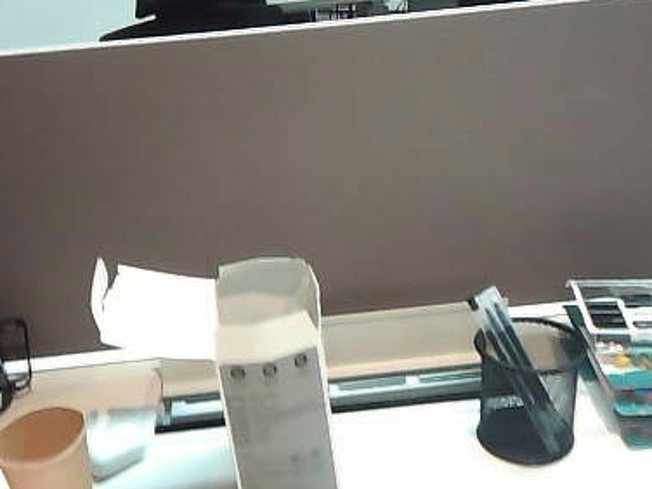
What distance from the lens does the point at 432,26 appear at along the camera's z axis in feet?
2.40

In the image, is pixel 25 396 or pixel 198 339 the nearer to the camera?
pixel 198 339

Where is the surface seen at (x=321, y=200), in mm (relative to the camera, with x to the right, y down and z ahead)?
(-4, -45, 795)

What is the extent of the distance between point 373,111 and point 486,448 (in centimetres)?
32.9

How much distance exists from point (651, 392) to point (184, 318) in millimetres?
416

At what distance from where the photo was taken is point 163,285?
63.8 cm

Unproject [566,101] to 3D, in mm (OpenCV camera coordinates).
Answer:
(234, -139, 780)

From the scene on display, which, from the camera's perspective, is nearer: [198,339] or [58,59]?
[198,339]

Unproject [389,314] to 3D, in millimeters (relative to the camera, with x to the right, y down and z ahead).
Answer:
(67, 75, 836)

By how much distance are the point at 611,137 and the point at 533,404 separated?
0.994ft

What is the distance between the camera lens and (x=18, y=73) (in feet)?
2.34

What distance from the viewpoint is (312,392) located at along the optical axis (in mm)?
579

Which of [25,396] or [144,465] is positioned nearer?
[144,465]

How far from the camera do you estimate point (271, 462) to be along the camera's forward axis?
0.60 meters

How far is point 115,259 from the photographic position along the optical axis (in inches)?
31.48

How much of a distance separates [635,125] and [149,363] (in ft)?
1.85

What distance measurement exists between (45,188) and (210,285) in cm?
22.0

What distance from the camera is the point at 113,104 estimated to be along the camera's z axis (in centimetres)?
73.3

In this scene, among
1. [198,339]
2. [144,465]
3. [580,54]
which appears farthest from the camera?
[580,54]

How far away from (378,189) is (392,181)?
0.02 m

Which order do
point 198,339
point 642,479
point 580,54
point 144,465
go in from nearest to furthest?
point 198,339 → point 642,479 → point 144,465 → point 580,54

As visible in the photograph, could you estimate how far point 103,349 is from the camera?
2.773 ft

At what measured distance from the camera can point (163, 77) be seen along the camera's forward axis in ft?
2.39
